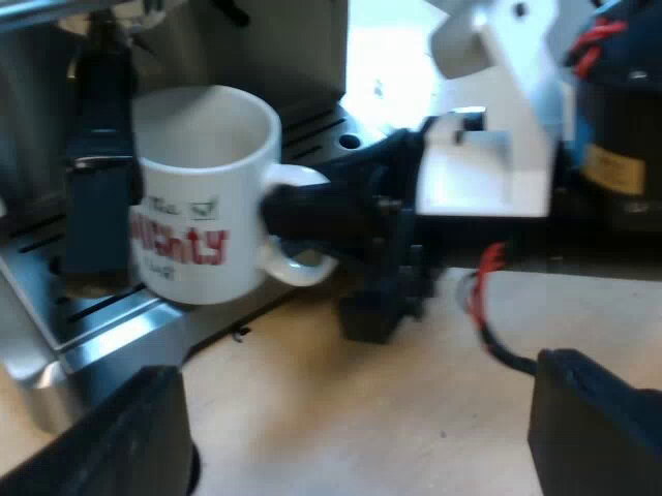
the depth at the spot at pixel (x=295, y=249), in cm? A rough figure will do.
36 centimetres
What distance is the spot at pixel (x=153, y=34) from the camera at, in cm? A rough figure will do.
37 centimetres
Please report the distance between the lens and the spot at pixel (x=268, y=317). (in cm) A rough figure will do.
42 centimetres
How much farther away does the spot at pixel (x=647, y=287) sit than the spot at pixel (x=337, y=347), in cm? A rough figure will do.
8 centimetres
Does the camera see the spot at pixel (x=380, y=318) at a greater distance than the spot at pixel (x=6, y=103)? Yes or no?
no
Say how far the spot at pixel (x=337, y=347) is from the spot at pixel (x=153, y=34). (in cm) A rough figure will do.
22 centimetres
